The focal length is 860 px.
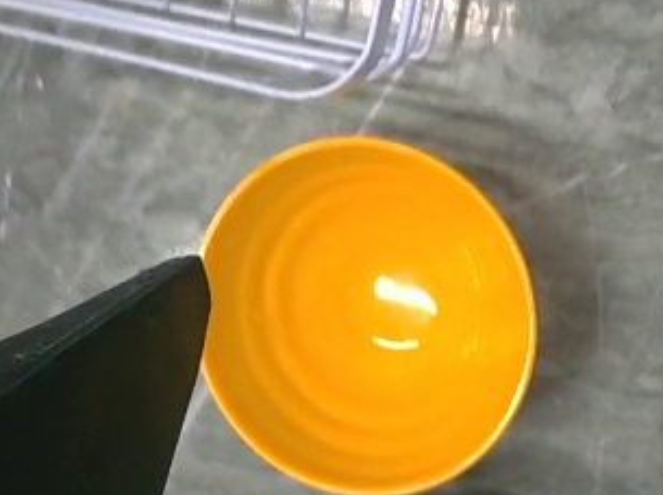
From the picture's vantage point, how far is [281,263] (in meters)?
0.34

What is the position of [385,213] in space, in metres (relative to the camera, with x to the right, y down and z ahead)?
(0.021, -0.013, 0.324)

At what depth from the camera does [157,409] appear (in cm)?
13.4

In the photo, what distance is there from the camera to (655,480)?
31.6cm

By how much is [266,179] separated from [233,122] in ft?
0.21

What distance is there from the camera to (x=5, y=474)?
0.09 meters

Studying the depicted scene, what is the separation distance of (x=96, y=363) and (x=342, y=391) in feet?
0.76

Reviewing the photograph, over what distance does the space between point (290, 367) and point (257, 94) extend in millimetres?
113

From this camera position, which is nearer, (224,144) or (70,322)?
(70,322)

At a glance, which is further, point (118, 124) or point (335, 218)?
point (118, 124)

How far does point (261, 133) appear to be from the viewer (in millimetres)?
362

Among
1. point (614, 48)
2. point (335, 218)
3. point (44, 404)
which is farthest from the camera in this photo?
point (335, 218)

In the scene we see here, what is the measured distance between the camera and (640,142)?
302 mm

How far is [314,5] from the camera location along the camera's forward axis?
13.60 inches

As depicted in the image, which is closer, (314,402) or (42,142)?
(314,402)

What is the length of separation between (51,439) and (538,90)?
251mm

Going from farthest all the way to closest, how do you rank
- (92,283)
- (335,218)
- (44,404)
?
(92,283) → (335,218) → (44,404)

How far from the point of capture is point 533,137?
31.8 centimetres

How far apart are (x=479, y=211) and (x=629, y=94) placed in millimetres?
75

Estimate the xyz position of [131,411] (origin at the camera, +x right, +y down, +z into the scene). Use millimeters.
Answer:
(-27, 22, 125)

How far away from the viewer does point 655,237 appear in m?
0.30

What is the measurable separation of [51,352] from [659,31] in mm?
258

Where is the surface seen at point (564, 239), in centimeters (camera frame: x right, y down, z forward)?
(8.8, -0.3, 31.8)
